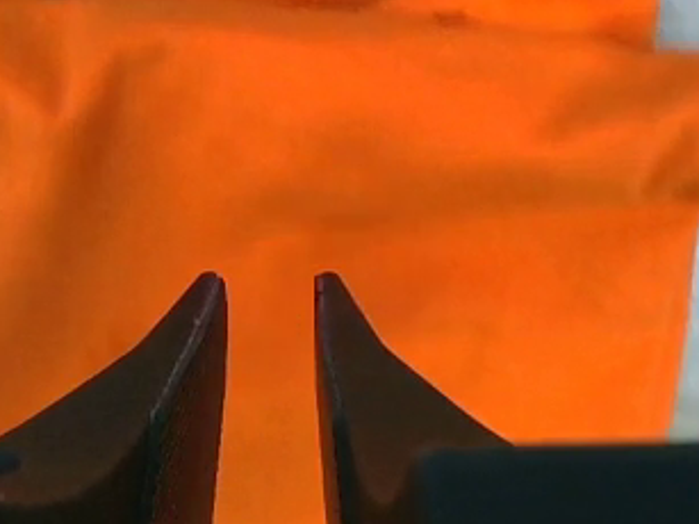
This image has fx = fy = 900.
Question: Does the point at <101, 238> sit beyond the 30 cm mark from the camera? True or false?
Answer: false

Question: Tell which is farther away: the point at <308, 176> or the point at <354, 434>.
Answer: the point at <308, 176>

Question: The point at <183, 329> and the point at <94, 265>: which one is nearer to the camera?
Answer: the point at <183, 329>

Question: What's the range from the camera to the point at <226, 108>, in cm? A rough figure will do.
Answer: around 16 cm

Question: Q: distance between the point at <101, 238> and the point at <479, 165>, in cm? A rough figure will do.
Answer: around 7 cm

